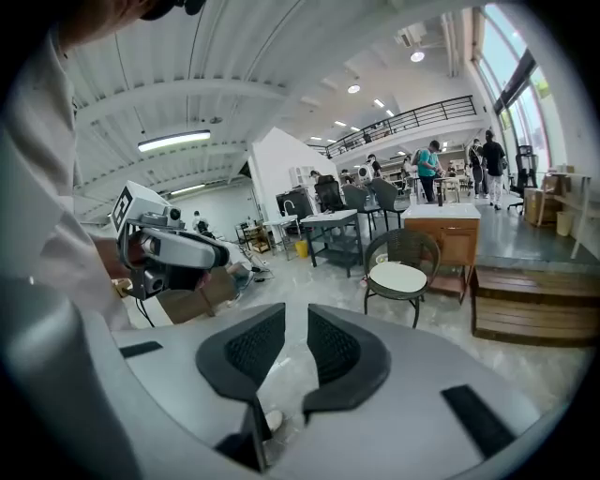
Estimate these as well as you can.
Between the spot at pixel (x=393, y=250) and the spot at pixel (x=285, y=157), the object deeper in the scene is the spot at pixel (x=285, y=157).
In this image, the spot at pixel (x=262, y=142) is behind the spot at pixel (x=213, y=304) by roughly 1.77 m.
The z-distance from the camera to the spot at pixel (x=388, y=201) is 1.44 m.
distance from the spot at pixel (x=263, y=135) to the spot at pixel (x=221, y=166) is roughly 2.41 m
